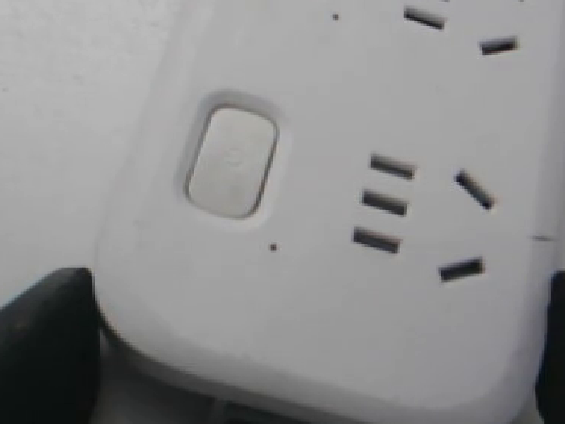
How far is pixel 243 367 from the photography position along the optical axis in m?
0.100

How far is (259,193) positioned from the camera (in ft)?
0.349

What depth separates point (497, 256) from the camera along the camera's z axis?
0.107 metres

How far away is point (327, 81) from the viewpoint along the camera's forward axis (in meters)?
0.111

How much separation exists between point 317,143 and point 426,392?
0.038m

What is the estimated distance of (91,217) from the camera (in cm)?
13.5

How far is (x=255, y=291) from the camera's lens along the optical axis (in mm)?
102

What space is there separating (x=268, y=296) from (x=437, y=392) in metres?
0.026

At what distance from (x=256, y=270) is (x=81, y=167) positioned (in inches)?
1.98

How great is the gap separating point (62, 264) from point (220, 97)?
45mm

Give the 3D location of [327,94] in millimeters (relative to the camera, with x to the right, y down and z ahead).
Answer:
(7, -18, 110)

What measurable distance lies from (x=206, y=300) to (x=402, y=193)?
0.032 m

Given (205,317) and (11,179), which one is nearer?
(205,317)

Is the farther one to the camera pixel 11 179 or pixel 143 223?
pixel 11 179

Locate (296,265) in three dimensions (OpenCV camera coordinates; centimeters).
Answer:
(0.2, 0.7, 10.4)

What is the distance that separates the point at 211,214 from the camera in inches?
4.11

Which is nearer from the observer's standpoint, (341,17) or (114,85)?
(341,17)

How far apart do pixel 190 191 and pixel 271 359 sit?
0.084ft

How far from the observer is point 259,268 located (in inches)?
4.05

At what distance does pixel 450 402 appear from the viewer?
10.2cm

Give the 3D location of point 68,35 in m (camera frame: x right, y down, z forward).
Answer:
(-0.041, -0.034, 0.144)
